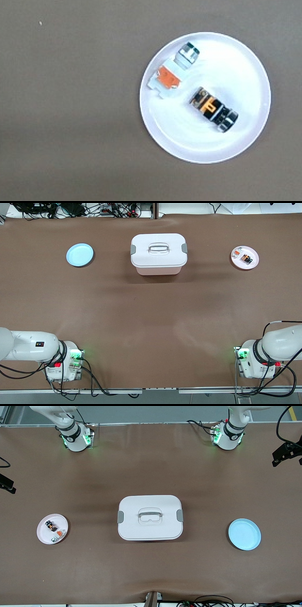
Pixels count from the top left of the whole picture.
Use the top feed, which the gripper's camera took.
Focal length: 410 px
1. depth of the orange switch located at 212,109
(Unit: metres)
around 0.565m
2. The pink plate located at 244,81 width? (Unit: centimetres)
around 18.6cm
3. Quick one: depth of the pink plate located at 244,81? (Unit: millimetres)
around 592mm
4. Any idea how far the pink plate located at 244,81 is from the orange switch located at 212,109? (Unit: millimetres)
around 68mm
